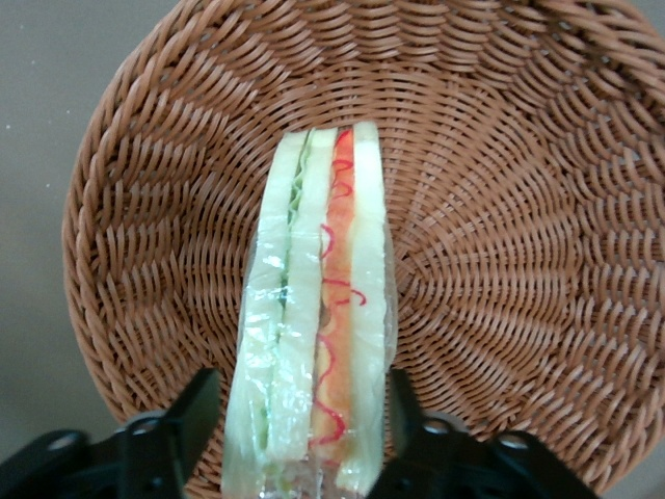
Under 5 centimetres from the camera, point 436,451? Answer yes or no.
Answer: no
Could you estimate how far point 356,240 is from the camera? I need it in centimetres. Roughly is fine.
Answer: 15 centimetres
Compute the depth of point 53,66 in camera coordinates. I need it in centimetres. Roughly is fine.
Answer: 22 centimetres
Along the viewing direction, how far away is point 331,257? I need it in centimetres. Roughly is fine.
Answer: 15 centimetres
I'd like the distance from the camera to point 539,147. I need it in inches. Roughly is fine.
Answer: 8 inches
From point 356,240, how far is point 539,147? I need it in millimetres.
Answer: 119 millimetres
